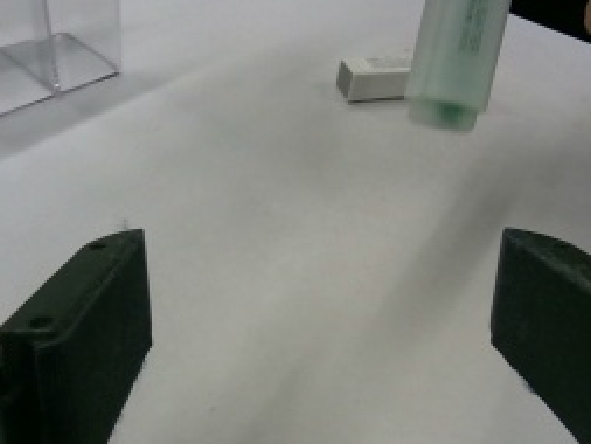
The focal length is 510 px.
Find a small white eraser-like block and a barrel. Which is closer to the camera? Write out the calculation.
Small white eraser-like block: at (377, 75), depth ≈ 29.6 cm
Barrel: at (463, 33), depth ≈ 15.0 cm
Depths: 15.0 < 29.6
Closer to the camera: barrel
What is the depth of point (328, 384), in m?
0.17
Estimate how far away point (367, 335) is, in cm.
19.0
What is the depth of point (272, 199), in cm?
23.5
